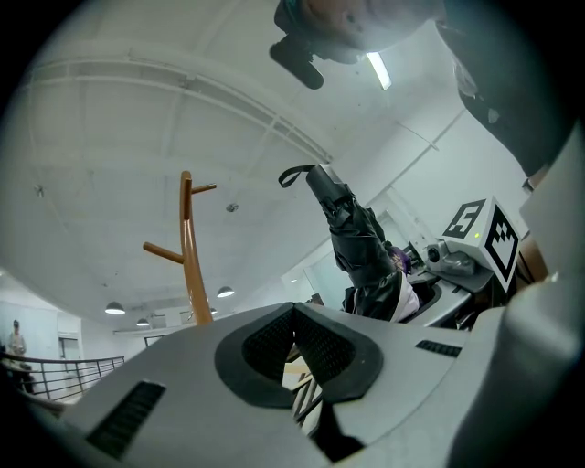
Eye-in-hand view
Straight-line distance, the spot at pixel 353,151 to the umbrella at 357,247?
~3.22 m.

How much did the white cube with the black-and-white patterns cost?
I can't tell the cube's price from the photo.

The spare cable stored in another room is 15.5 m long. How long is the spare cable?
The spare cable is 15.5 m long.

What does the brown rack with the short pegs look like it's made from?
It looks like it's made of wood.

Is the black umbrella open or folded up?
Folded up.

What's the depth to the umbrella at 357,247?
~0.13 m.

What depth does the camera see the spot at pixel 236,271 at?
~4.84 m.

